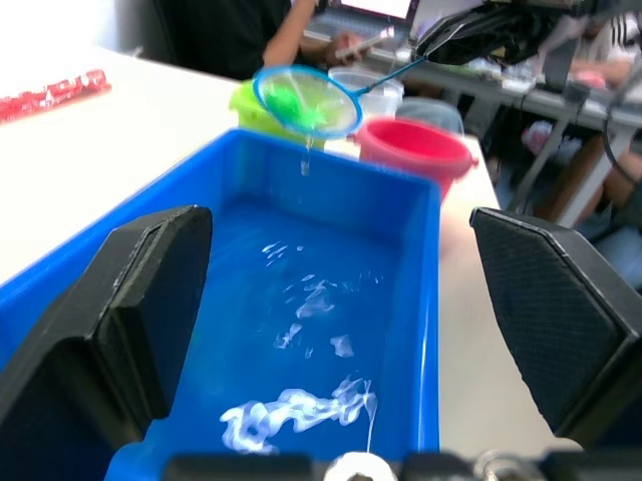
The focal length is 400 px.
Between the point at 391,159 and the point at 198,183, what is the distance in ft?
0.54

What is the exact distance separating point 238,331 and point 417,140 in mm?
271

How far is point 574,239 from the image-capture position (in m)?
0.07

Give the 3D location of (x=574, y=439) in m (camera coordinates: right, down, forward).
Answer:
(0.043, 0.034, 0.066)

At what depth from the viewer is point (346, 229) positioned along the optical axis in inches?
14.42

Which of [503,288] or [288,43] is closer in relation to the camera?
[503,288]

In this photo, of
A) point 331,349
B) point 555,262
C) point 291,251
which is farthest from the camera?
point 291,251

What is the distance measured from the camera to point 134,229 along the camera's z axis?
2.80 inches

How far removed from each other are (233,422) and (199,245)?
149 millimetres

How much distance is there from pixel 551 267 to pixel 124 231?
0.08m

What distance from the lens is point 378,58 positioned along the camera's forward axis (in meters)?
1.08

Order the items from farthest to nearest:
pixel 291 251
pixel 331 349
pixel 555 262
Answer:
pixel 291 251 > pixel 331 349 > pixel 555 262

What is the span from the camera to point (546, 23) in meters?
0.32

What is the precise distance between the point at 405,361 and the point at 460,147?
253mm

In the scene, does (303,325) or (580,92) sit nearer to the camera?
(303,325)

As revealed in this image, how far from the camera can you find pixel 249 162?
0.36 m

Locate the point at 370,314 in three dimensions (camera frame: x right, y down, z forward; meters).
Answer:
(0.036, 0.054, 0.284)

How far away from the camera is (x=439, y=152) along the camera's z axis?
0.41 m

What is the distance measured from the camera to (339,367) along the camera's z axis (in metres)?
0.24

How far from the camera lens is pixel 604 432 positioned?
62 mm

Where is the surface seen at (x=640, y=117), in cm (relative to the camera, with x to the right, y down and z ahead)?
(85.3, -32.2, 103.8)

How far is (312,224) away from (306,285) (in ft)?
0.27

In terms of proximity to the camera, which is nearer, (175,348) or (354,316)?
(175,348)
